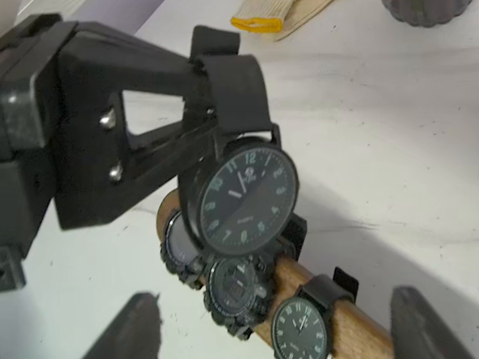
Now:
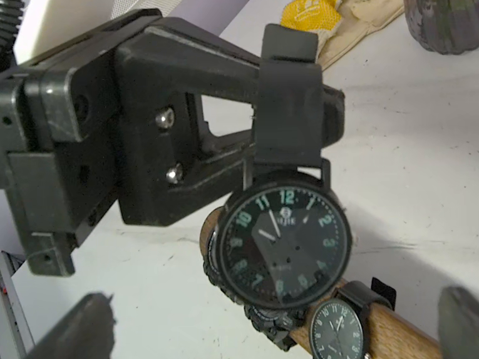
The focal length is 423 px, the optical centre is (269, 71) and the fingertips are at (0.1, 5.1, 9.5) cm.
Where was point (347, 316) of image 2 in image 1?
[311, 315]
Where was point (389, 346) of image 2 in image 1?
[351, 346]
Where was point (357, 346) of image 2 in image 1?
[320, 346]
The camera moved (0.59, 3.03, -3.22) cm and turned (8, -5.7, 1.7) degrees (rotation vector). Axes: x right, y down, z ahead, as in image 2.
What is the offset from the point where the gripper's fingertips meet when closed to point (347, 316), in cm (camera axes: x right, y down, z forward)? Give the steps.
Same point in image 1: (311, 315)
Lens distortion: small
Corrected for the turn = (311, 315) rotated by (-8, 5.7, -1.7) degrees = (370, 404)
Shift in y = 404 - 316 = 88 px
Pixels from centre = 404 - 71 = 333 px
Depth = (focal length · move down - pixels from centre · move ahead) / shift = (423 · 3.03 - 333 · (-3.22)) / 88 = (1281.69 - (-1072.26)) / 88 = 2353.95 / 88 = 26.7 cm
Right of the camera ≈ 5.0 cm
Down from the camera ≈ 14.4 cm
From the fingertips = (right, down, depth) - fingertips = (5.0, 14.4, 26.7) - (0.1, 5.1, 9.5) = (4.9, 9.3, 17.2) cm
Is that point where the fingertips would close? no
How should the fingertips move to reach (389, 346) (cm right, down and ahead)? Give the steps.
Same point in image 1: (351, 346)
Lens distortion: small
Corrected for the turn = (351, 346) rotated by (-8, 5.7, -1.7) degrees = (418, 445)
Shift in y = 445 - 346 = 99 px
Pixels from centre = 445 - 71 = 374 px
Depth = (focal length · move down - pixels from centre · move ahead) / shift = (423 · 3.03 - 374 · (-3.22)) / 99 = (1281.69 - (-1204.28)) / 99 = 2485.97 / 99 = 25.1 cm
Right of the camera ≈ 7.1 cm
Down from the camera ≈ 15.2 cm
From the fingertips = (right, down, depth) - fingertips = (7.1, 15.2, 25.1) - (0.1, 5.1, 9.5) = (7.0, 10.1, 15.6) cm
Is that point where the fingertips would close? no
